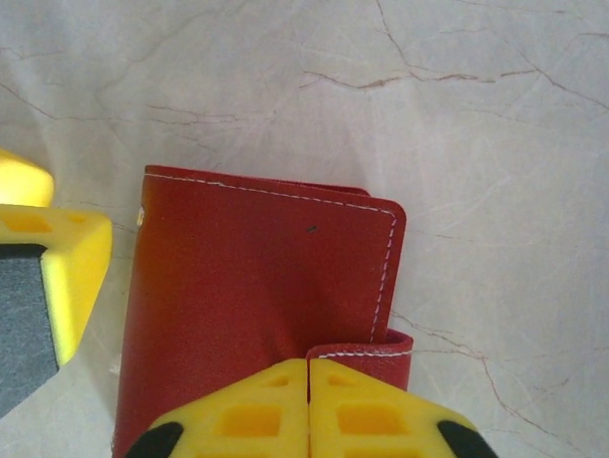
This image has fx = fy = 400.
Estimate how far from the lens the point at <55, 103> is.
(a) 0.093 m
(b) 0.138 m
(b) 0.138 m
Would the point at <340, 173> be more than 0.24 m from the camera in this shot?
(a) No
(b) Yes
(a) No
Is the distance from the camera to the point at <577, 372> smaller than the distance from the camera to the point at <203, 430>?
(a) No
(b) Yes
(a) No
camera to the point at <116, 440> distance pls
(a) 0.075 m
(b) 0.113 m
(c) 0.034 m
(d) 0.050 m
(b) 0.113 m
distance from camera to the point at <381, 66>?
(a) 0.066 m
(b) 0.122 m
(b) 0.122 m
